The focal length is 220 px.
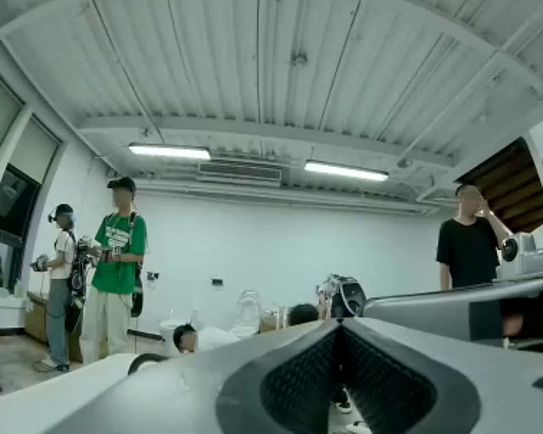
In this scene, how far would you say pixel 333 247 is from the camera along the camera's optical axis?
3779 mm

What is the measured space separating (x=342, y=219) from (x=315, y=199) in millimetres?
723

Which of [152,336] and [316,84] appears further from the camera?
[152,336]

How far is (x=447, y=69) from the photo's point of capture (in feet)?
4.397

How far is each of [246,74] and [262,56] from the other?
0.270 meters

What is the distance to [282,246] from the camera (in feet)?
12.522

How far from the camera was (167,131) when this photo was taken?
8.818 ft

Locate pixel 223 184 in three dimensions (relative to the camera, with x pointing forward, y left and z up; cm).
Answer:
(372.0, 81.3, 53.5)

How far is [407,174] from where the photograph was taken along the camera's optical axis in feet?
10.272

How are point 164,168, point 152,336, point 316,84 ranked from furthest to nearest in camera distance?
point 164,168 → point 152,336 → point 316,84

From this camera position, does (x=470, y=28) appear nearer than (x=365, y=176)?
Yes

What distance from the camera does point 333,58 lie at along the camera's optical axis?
1639 mm

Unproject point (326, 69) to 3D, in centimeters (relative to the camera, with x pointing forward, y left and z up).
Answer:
(177.7, -45.2, 140.8)

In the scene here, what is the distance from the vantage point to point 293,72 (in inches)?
74.45

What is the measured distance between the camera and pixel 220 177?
363.6 centimetres

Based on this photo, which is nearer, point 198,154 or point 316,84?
point 316,84

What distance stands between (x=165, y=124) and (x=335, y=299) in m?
3.053

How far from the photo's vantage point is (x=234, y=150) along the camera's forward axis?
332.7 cm

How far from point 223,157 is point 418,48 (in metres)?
2.779

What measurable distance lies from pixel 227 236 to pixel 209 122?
6.359ft

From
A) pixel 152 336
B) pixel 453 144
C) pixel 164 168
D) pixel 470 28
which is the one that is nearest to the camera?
pixel 470 28

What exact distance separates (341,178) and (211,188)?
2258mm

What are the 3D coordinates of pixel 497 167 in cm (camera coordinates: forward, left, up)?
(224.0, -359.5, 83.8)
